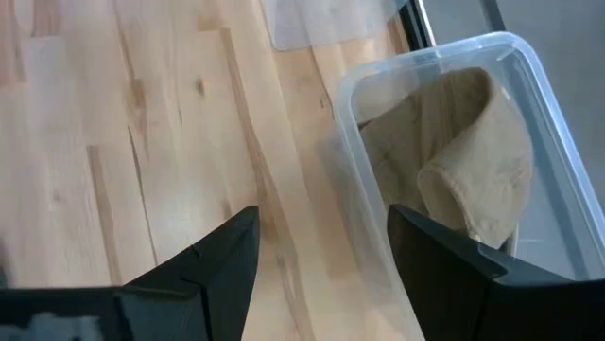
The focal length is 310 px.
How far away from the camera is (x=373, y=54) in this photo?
0.401 meters

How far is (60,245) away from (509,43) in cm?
45.7

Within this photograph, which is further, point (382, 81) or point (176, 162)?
point (176, 162)

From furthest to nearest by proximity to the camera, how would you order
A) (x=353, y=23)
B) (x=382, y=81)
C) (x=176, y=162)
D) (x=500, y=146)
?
(x=353, y=23), (x=176, y=162), (x=382, y=81), (x=500, y=146)

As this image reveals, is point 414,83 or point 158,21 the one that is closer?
point 414,83

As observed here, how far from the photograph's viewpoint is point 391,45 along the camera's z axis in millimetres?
407

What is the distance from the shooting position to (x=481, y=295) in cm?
6.0

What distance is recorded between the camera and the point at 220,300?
6.7 centimetres

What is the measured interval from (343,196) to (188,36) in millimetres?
262

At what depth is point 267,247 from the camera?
340 millimetres

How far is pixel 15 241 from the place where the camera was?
298mm

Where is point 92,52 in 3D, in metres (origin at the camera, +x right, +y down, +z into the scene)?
(-0.232, -0.129, 0.337)

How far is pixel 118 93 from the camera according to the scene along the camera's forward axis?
0.336m

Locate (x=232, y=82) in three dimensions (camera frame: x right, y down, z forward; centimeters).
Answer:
(-8.2, -10.1, 36.2)

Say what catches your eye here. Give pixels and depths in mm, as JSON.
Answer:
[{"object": "tan hat", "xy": [462, 151], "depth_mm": 166}]

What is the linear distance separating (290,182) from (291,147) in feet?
0.136

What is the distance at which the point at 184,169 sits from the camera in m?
0.338

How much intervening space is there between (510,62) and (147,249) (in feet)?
1.283
